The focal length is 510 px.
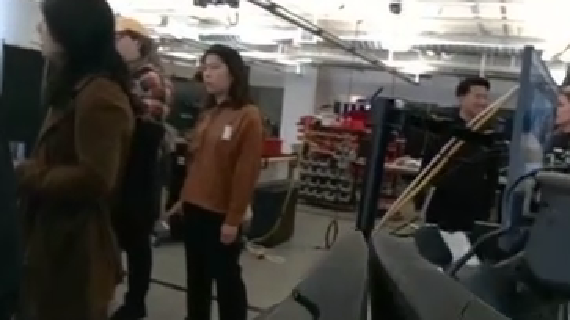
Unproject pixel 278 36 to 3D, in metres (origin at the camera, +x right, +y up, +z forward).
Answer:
(-0.052, 1.202, 4.991)

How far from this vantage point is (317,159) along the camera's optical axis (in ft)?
15.637

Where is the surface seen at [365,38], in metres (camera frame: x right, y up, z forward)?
(0.777, 1.170, 4.861)

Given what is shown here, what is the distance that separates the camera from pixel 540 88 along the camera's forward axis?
1.156m

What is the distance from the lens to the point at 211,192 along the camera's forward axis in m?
2.064

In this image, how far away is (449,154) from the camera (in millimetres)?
1403

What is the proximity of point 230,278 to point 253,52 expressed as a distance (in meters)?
3.327

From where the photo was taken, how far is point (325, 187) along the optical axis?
4782 mm

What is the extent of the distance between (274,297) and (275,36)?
107.15 inches

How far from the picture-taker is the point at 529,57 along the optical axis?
1.080m

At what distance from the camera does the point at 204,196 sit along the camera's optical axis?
2073mm

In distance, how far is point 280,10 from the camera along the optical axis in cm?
486.3

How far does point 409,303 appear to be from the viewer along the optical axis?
7.2 centimetres

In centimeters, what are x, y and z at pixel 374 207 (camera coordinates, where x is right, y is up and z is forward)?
(22.5, -11.9, 125.6)
